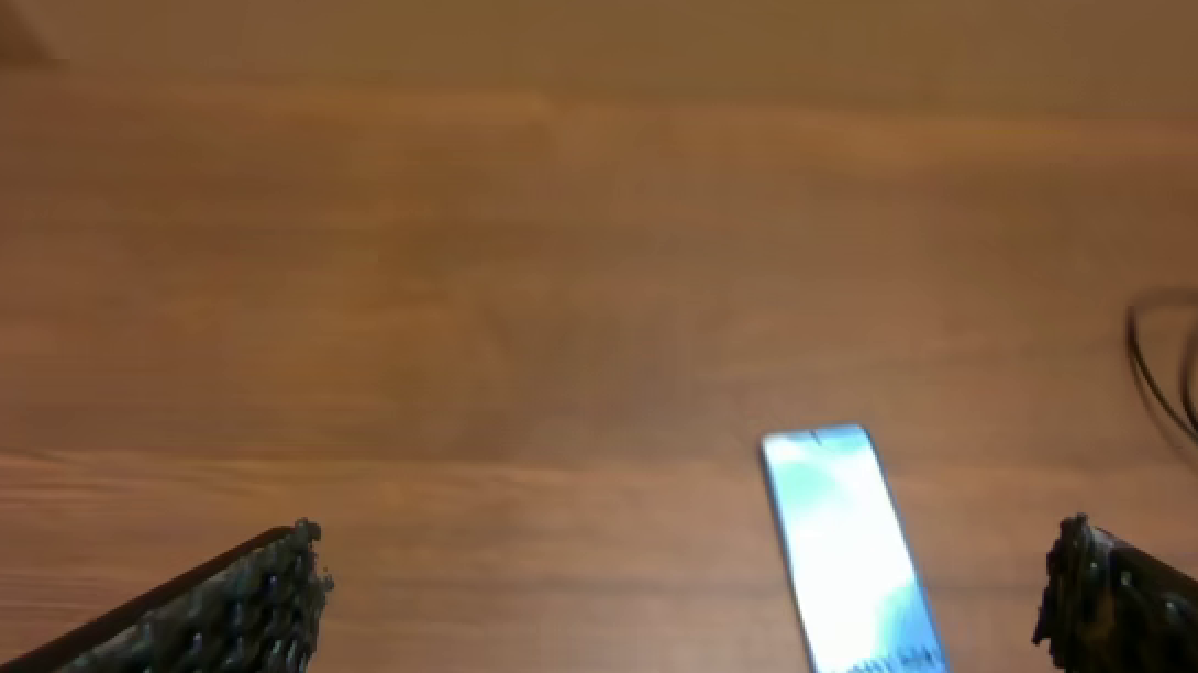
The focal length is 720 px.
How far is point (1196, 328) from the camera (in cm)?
55.9
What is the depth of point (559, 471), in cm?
46.0
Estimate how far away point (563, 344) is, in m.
0.52
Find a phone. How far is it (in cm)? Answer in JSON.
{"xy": [862, 603], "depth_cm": 42.3}
